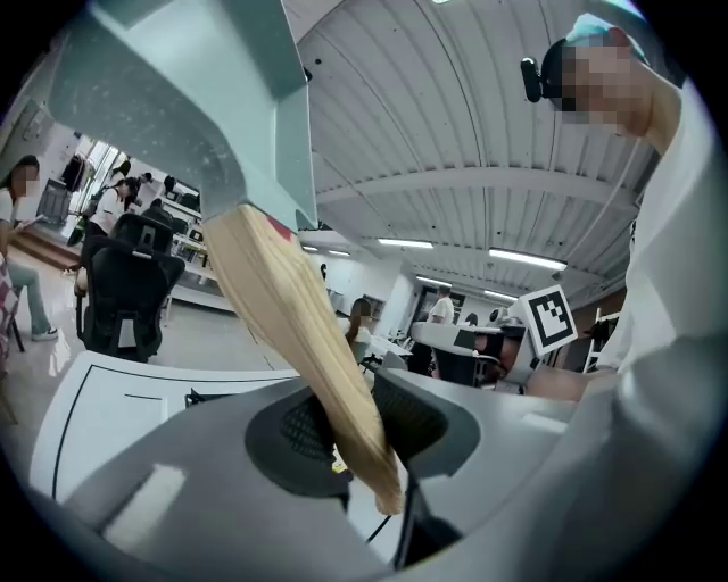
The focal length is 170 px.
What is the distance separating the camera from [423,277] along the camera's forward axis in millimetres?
4929

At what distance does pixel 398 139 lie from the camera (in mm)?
1533

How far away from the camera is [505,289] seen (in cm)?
414.4

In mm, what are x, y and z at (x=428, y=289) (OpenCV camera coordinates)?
(2065, 29, 5126)

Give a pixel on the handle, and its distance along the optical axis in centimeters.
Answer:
(303, 330), 7.0 centimeters

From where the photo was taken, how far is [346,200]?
3265mm

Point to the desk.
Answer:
(102,380)

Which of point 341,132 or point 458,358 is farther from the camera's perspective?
point 341,132

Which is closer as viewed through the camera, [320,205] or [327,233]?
[320,205]

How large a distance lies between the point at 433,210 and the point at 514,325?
301.2 centimetres

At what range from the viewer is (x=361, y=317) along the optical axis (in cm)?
149.0

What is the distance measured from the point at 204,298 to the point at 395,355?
312.4 centimetres

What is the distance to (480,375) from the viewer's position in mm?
166

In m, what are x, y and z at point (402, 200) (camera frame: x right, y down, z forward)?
(0.683, -1.493, 2.686)

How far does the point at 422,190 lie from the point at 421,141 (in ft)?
2.71

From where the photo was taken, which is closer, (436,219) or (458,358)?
(458,358)

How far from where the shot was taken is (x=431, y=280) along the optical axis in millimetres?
4894

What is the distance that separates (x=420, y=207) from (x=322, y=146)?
71.06 inches

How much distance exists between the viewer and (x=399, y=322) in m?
5.29
